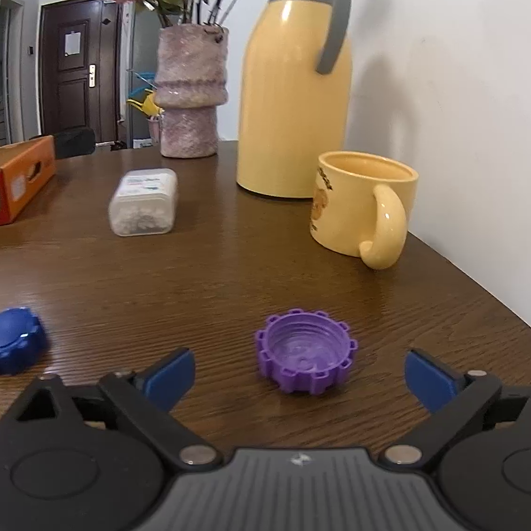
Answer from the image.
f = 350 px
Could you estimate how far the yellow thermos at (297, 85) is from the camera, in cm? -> About 35.8 centimetres.
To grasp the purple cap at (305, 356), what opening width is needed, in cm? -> About 5.3 centimetres.
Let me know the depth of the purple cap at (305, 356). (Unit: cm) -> About 18.7 centimetres.
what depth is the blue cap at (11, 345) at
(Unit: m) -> About 0.155 metres.
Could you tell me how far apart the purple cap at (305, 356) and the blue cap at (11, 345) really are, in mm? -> About 183 millimetres.
